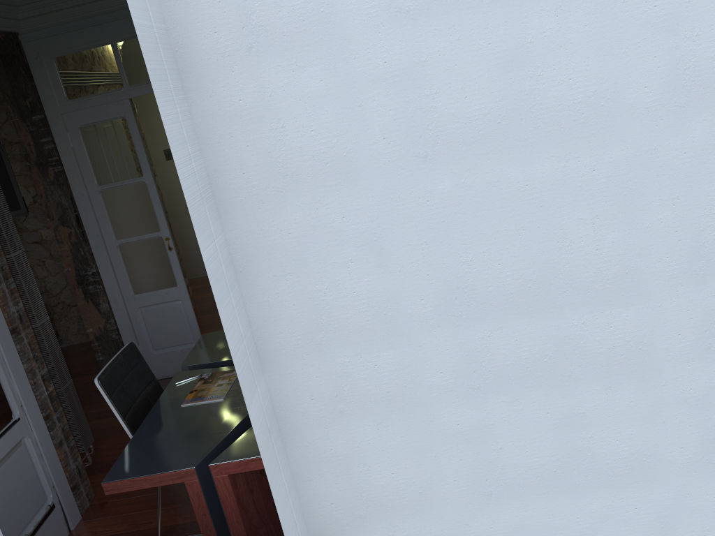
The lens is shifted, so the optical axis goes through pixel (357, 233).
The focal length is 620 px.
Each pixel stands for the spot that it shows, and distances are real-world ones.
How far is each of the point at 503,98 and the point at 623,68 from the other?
292mm

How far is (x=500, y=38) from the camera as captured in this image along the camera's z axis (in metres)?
1.49

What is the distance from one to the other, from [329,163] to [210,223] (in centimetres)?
34

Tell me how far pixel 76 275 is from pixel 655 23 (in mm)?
4495

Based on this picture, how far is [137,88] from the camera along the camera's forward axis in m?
4.39

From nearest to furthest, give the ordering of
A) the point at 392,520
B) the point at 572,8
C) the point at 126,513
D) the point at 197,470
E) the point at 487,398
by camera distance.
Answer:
the point at 572,8 → the point at 487,398 → the point at 392,520 → the point at 197,470 → the point at 126,513

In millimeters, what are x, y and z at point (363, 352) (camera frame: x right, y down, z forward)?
(16, 330, 1717)

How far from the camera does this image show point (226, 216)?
1631mm

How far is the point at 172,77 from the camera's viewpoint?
1488 mm

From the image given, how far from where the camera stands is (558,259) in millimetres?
1625

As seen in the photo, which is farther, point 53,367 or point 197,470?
point 53,367

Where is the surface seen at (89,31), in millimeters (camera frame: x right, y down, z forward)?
(-1867, -1408, 4300)

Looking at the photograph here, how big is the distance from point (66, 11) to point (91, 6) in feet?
0.58

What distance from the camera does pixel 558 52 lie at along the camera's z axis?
149 centimetres

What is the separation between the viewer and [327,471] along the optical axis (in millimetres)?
1821

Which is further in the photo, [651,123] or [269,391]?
[269,391]

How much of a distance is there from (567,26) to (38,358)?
3120 mm

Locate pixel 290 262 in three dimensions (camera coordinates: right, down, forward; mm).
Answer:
(-181, 77, 1657)

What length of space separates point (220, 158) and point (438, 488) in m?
1.14

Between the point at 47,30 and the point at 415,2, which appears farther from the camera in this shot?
the point at 47,30

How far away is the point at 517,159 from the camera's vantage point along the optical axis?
1.56 metres

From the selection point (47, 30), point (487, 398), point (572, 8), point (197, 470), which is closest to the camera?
point (572, 8)

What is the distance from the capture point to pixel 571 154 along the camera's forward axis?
1553 mm
